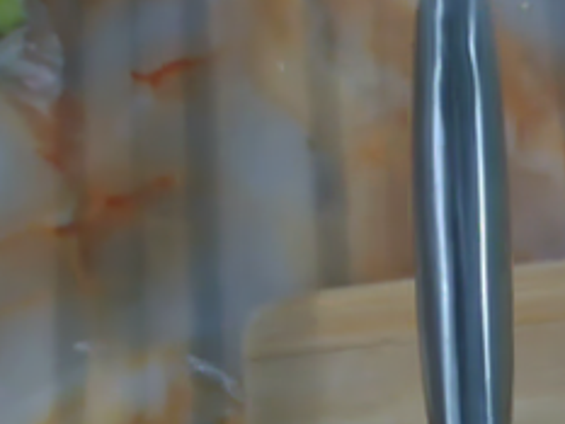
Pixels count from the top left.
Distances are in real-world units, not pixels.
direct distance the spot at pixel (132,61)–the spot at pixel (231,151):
46 mm
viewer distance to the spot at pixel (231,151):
359 mm
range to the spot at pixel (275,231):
349 mm
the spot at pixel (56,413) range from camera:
345 mm
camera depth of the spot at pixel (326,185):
350 mm
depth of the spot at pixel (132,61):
374 mm
